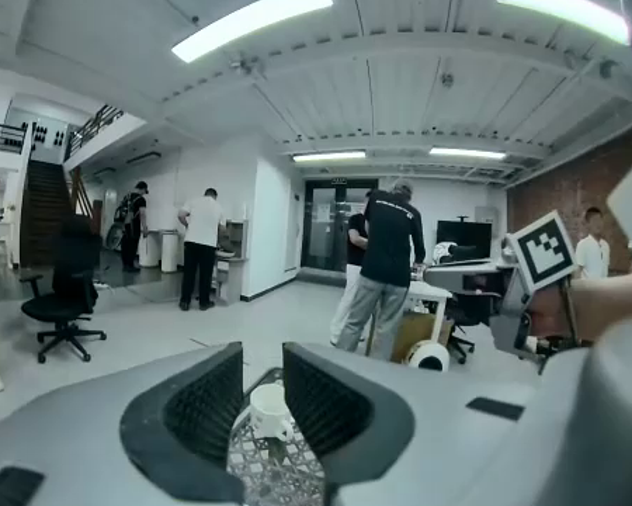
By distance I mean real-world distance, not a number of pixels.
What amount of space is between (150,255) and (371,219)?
157.24 inches

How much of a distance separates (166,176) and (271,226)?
8.325 feet

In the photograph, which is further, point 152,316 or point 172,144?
point 172,144

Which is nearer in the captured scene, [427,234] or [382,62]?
[382,62]

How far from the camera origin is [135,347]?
1380 millimetres

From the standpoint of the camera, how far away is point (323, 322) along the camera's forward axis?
2.892 m

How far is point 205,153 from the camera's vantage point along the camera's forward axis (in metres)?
3.283

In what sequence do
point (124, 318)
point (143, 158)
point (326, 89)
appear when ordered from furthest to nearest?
point (143, 158), point (326, 89), point (124, 318)

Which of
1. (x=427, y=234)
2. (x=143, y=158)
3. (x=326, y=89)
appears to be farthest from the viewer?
(x=427, y=234)

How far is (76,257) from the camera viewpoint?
1039 millimetres

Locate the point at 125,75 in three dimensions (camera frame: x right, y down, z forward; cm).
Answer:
(-202.3, -206.5, 128.9)

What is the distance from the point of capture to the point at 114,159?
3310 millimetres

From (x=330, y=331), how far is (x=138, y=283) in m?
2.722

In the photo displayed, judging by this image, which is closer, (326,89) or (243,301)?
(326,89)

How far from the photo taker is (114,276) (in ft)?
7.576

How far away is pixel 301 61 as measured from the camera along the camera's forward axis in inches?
60.26

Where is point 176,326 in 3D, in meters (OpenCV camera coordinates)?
(-1.504, 0.865, 1.965)

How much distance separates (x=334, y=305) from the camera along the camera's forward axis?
3.679m

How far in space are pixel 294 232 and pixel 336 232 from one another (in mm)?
1075

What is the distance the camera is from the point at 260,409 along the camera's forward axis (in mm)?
390

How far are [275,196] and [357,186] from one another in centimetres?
231.2

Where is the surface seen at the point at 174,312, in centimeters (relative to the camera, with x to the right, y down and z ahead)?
(-176.6, 81.4, 228.6)

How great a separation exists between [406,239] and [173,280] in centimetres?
318.2
